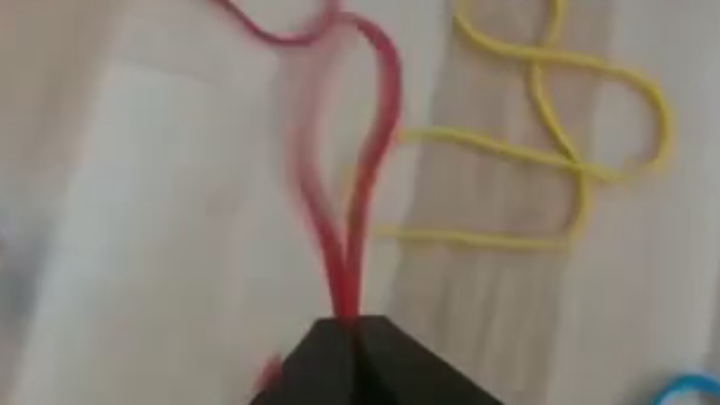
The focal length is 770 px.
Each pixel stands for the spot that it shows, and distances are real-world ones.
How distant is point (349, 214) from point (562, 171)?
61mm

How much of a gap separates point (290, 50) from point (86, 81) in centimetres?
5.4

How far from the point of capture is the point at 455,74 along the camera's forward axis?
21.5cm

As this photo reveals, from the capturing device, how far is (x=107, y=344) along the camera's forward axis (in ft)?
0.61

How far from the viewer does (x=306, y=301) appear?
199 millimetres

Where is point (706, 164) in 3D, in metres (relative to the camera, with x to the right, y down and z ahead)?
(0.097, -0.011, 0.226)

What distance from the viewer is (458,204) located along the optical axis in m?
0.21

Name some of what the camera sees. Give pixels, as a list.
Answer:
- red rubber band [342, 140]
- yellow band [548, 81]

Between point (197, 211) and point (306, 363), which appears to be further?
point (197, 211)

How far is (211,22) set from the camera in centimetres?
20.3

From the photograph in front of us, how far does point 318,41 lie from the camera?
0.21 meters

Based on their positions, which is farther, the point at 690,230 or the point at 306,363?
the point at 690,230

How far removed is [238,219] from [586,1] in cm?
11.7

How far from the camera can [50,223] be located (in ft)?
0.62

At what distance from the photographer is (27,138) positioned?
18.9 centimetres

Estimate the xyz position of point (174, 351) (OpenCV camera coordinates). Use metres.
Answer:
(-0.047, 0.038, 0.190)

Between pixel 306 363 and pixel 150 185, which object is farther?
pixel 150 185

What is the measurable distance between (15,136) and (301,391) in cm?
14.2
